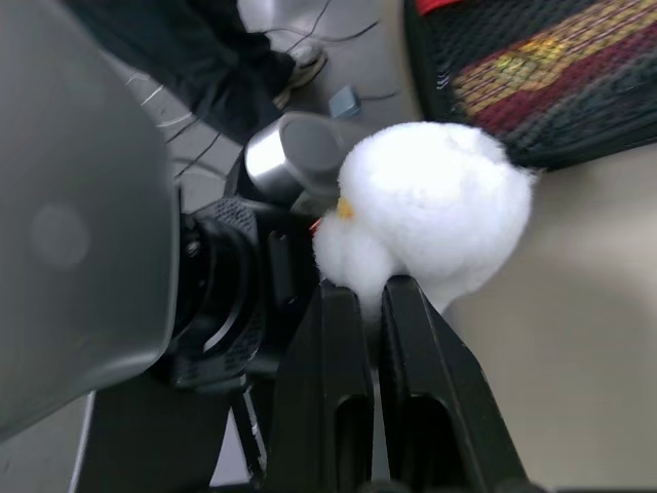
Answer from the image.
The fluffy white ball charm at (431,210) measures 0.045 meters across.
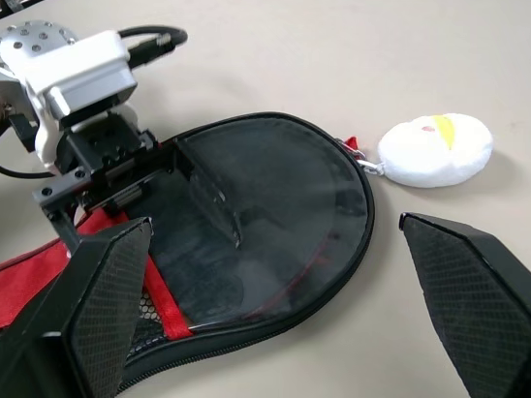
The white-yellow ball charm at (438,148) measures 0.048 meters across.
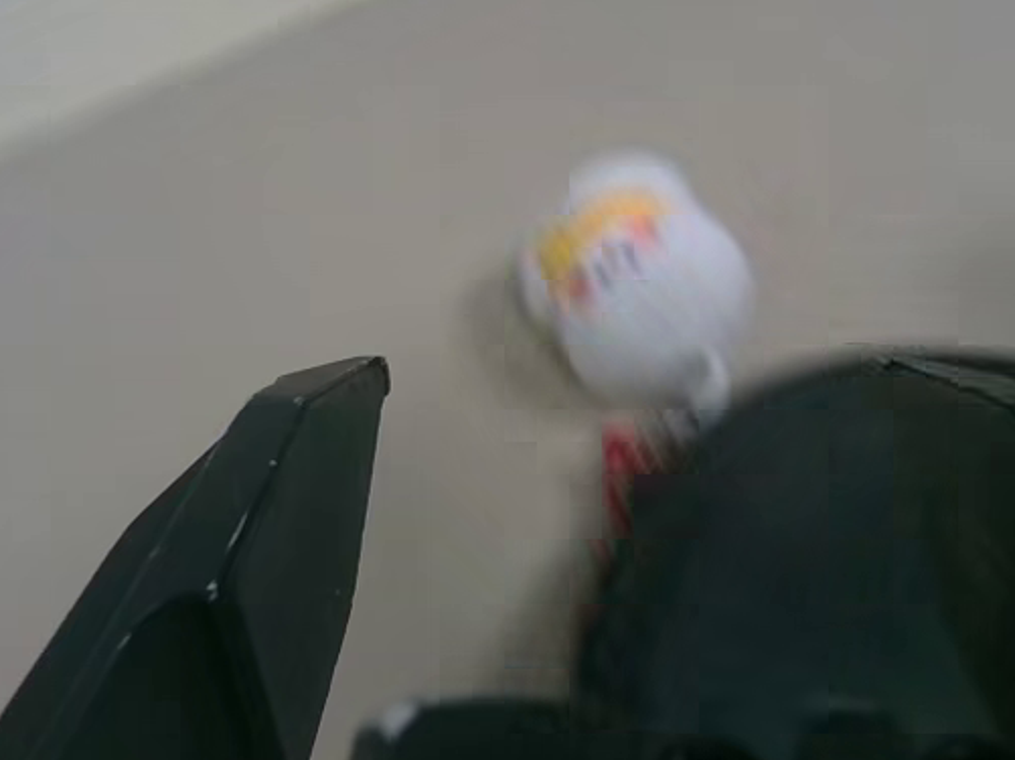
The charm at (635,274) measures 0.059 meters across.
